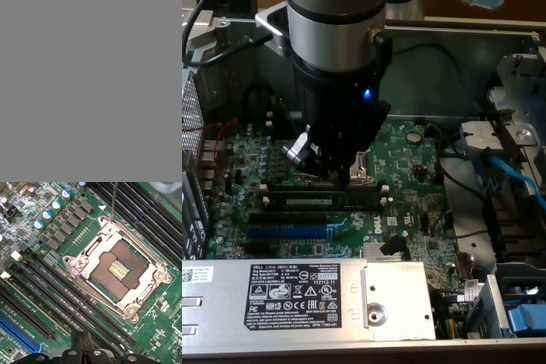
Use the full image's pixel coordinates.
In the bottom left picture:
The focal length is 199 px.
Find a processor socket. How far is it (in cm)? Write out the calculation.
Pixel: (118, 270)
Edges: (88, 244), (147, 297)
Apparent size = √((147 − 88)² + (297 − 244)²) = 79 px
Actual size ≈ 8.3 cm
Distance from the camera = focal length × actual size / apparent size = 199 × 8.3 / 79 = 20.9 cm
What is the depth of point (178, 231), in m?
0.21
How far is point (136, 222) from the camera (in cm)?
20.6
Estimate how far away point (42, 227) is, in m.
0.20
